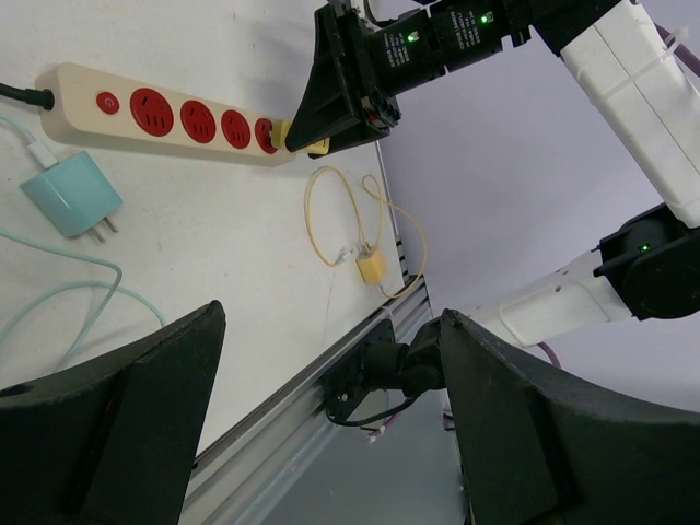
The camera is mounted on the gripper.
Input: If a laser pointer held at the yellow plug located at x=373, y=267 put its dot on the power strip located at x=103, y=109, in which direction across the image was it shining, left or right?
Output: Left
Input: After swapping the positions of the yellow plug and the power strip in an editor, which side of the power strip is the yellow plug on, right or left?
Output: Left
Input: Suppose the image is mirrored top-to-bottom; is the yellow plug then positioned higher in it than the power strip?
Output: Yes
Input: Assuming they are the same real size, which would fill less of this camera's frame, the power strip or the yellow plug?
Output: The yellow plug
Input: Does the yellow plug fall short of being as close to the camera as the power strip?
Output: Yes
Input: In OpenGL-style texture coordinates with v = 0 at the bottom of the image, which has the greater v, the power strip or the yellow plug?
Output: The power strip
